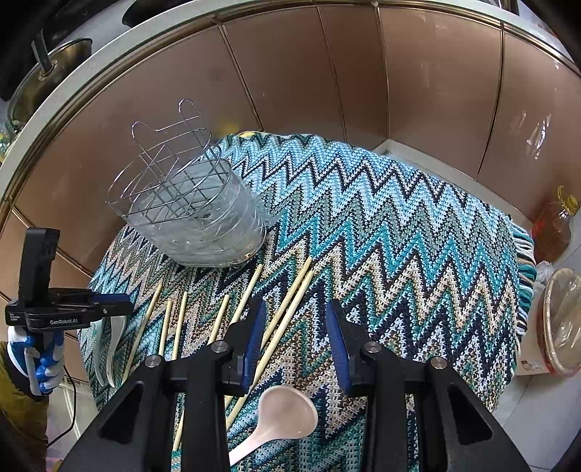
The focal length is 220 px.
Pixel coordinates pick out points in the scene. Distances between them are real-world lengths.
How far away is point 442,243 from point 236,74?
19.30 inches

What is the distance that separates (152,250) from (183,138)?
0.245m

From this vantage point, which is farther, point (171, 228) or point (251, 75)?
point (251, 75)

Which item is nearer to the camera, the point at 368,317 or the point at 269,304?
the point at 368,317

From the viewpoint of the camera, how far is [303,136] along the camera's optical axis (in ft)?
1.150

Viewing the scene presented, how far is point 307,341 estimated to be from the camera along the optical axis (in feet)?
0.592

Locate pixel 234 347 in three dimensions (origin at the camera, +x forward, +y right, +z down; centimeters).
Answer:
(7.7, -2.3, 3.8)

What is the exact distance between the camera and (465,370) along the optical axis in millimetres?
123

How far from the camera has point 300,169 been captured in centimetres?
30.7

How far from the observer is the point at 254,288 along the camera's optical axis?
0.729 feet

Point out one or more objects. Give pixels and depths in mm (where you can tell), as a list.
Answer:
- pink spoon (281,414): 138 mm
- wire utensil holder (193,211)

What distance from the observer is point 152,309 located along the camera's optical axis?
0.238 metres

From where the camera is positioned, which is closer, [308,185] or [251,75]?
[308,185]

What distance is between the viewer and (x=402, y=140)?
842 millimetres

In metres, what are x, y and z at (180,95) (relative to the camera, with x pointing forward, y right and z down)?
(0.320, -0.225, -0.296)

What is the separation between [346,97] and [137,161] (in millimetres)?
634

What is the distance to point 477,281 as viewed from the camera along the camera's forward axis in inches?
6.38

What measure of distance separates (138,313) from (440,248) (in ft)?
1.235
